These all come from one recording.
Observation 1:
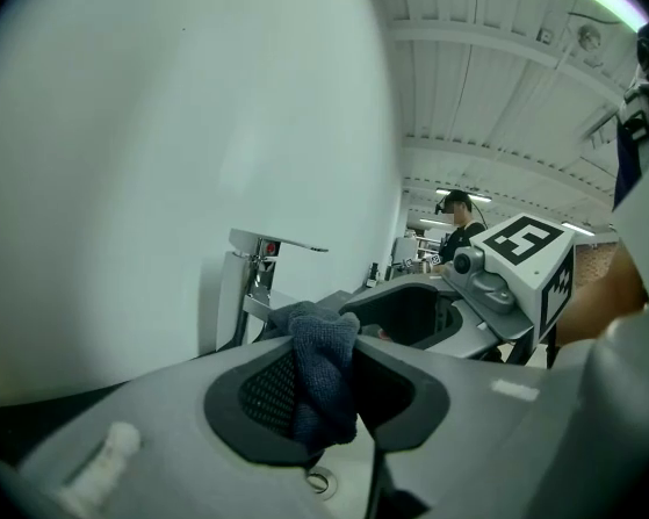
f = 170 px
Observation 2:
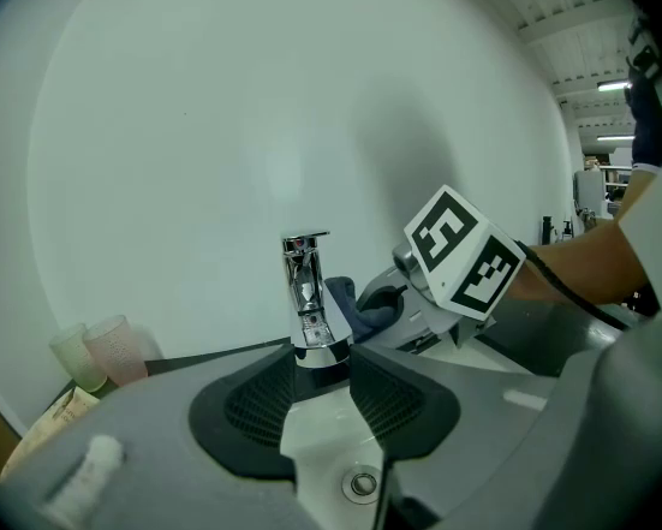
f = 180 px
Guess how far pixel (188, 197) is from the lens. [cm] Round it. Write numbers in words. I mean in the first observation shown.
fifteen centimetres

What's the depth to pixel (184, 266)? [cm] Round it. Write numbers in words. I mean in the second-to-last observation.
sixteen centimetres

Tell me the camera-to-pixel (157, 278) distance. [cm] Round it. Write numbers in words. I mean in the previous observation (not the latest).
thirteen centimetres

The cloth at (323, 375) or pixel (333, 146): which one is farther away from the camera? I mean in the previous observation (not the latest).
pixel (333, 146)

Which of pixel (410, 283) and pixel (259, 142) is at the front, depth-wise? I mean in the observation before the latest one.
pixel (410, 283)

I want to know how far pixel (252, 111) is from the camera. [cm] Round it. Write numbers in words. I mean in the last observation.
twenty-one centimetres

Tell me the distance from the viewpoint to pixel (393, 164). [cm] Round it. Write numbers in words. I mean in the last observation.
thirty centimetres

